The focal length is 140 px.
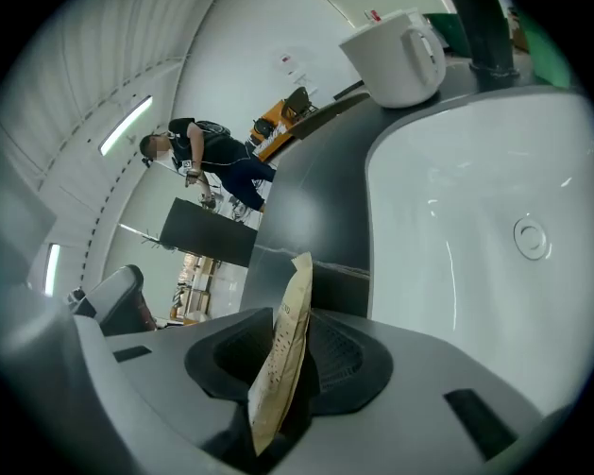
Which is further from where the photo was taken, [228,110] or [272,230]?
[228,110]

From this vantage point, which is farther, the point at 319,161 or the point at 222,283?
the point at 222,283

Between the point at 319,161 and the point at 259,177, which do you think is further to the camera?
the point at 259,177

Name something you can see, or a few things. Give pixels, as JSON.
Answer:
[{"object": "paper-wrapped toothbrush", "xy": [294, 308]}]

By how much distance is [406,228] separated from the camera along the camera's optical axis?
9.8 centimetres

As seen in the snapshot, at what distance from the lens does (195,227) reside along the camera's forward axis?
969 mm

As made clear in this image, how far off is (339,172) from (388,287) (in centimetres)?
12.9

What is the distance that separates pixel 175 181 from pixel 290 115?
306.6 centimetres

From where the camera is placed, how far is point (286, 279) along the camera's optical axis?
15.3 cm

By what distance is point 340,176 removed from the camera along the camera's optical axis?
0.494 ft

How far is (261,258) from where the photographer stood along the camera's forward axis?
206mm

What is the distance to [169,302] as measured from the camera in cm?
246.7

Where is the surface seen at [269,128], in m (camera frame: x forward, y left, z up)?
(2.215, 0.492, 1.993)

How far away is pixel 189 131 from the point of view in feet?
2.357

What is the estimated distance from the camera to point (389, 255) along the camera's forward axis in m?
0.099

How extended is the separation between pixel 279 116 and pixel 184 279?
4042 millimetres

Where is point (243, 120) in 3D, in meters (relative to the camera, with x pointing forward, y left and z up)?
(2.400, 1.125, 2.482)

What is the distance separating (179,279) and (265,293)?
384.5 centimetres
